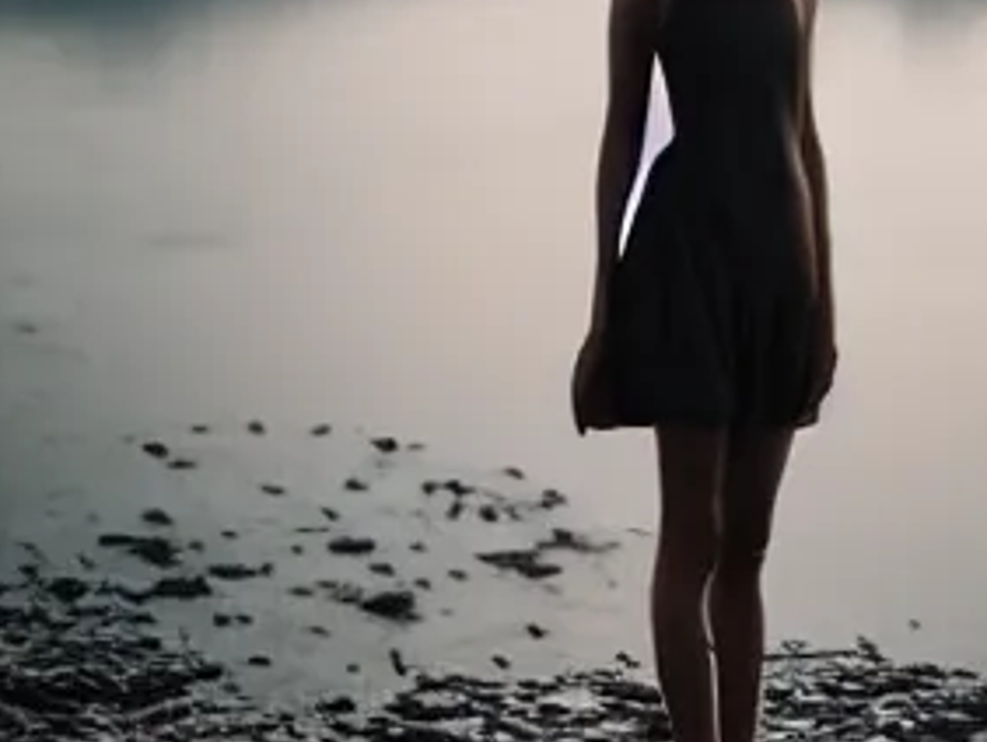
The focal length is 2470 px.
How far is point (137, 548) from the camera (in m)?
5.43
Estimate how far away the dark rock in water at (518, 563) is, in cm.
538.3
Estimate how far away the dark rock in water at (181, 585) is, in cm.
512.1
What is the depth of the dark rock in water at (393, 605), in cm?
500.0
